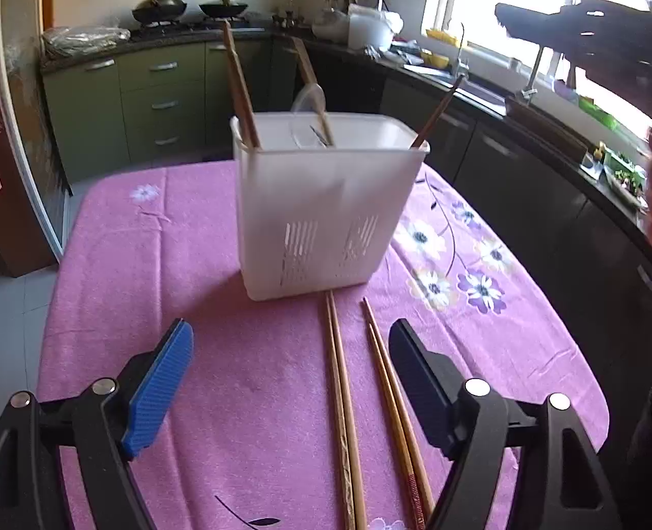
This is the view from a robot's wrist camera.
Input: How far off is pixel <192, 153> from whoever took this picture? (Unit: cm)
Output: 166.4
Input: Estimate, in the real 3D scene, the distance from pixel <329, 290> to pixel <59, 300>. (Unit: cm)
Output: 28.0
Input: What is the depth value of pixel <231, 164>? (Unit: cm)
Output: 44.5
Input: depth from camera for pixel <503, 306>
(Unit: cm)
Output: 34.0
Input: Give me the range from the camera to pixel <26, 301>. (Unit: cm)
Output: 85.7
